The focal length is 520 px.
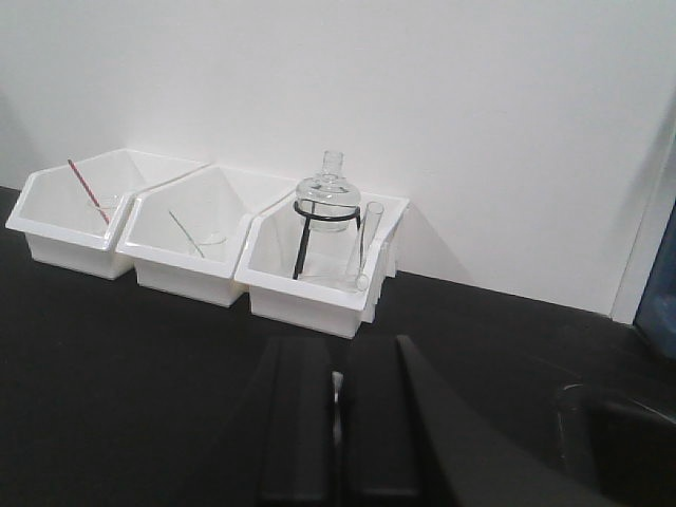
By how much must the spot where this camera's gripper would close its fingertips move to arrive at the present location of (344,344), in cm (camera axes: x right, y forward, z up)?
(0.6, 46.7, -9.2)

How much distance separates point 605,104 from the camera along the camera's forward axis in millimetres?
628

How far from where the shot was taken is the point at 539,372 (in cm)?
57.7

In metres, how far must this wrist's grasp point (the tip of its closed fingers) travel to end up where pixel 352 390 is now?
0.027

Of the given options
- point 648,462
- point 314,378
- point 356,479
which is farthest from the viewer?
point 648,462

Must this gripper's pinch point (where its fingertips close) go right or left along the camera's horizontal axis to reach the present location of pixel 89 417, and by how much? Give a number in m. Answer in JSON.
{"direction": "left", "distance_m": 0.214}

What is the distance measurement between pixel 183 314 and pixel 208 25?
40.6cm

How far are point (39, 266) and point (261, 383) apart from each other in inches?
27.91

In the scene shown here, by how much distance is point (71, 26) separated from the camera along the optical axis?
2.630ft

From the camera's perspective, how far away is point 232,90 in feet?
2.506

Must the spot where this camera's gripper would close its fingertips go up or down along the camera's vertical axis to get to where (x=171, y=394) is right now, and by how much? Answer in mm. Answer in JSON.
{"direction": "down", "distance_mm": 117}

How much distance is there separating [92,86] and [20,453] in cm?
60.4

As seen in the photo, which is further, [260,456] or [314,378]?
[314,378]

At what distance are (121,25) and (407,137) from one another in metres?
0.454

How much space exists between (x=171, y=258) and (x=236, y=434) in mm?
567

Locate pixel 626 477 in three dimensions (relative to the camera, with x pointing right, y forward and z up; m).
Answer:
(0.244, 0.447, -0.205)

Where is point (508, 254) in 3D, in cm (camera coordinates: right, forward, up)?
(23.6, 72.9, -2.4)

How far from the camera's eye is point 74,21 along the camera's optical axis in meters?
0.796

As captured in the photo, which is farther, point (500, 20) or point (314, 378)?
point (500, 20)

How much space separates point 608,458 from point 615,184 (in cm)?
34.0

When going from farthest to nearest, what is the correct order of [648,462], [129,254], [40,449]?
[129,254]
[648,462]
[40,449]

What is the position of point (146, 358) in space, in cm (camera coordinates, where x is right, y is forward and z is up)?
(-19.6, 53.4, -12.4)

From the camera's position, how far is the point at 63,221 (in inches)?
28.65

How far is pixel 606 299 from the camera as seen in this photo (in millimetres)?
708

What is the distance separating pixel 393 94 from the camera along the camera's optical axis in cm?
69.7

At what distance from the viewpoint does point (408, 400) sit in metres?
0.094

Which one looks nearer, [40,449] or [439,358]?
[40,449]
